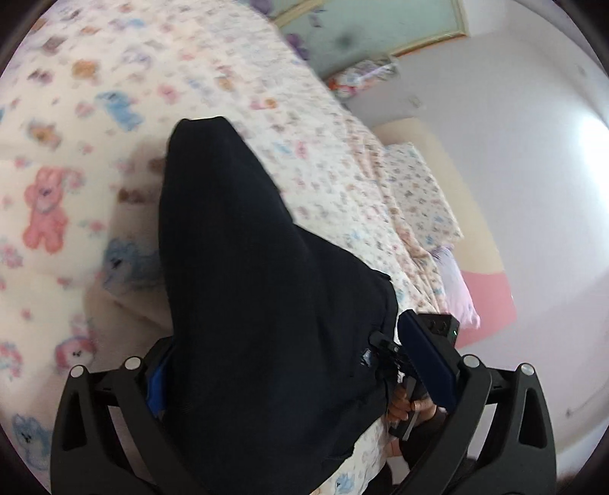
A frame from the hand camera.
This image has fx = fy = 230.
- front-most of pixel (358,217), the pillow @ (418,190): pixel (358,217)
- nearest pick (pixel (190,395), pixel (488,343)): pixel (190,395)
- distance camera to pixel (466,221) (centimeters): 107.8
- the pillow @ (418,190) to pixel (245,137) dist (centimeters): 109.6
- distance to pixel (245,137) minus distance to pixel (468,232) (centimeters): -80.8
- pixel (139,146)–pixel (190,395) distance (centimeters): 15.8
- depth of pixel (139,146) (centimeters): 12.4
